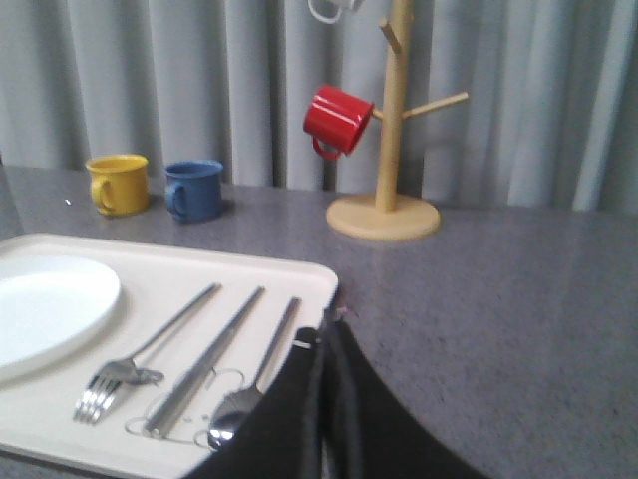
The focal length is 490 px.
(1) Tell me if pixel (65,429) is beyond 80cm from the camera. Return a boolean.
Solution: False
(2) Estimate the true distance between pixel (65,429) and pixel (631,60).
Solution: Around 72.6cm
(3) What depth does the camera see pixel (108,91) at?
Solution: Around 80.9cm
(4) Judge whether pixel (353,455) lies more than 10cm away from the camera. Return a boolean.
Solution: False
(5) Check: pixel (104,178) nearer than 29cm to camera? Return a boolean.
Solution: False
(6) Can you measure pixel (315,322) to pixel (104,178)?
Solution: Around 38.1cm
